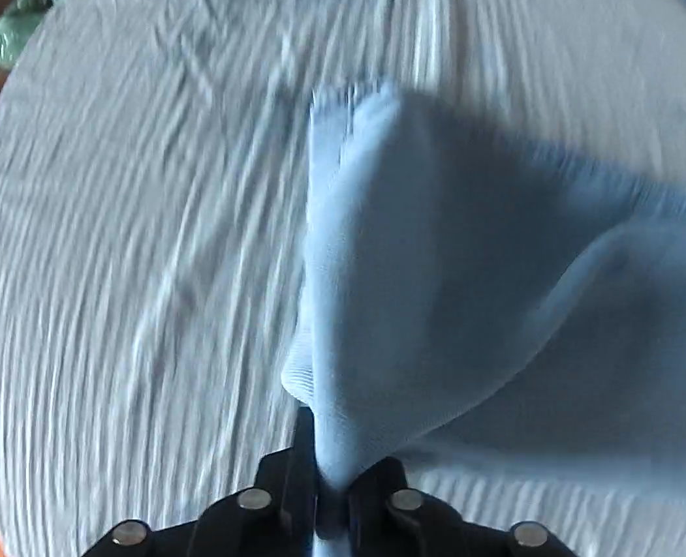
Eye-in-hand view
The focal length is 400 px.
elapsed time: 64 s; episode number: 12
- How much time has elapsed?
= 64 s
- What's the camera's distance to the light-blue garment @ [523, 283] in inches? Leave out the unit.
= 6.7
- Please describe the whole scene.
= A black two-jaw gripper is pinching a piece of cloth, which hangs and folds off toward the right. Beneath it is a pale, wrinkled surface with a rounded edge. A bit of something green shows in the top left corner.
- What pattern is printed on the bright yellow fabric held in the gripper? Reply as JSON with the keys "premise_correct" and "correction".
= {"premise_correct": false, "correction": "The fabric held in the gripper is light blue, not yellow, and it looks plain with no printed pattern."}
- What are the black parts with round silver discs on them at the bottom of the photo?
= The gripper's jaws
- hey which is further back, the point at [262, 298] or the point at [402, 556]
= point at [262, 298]
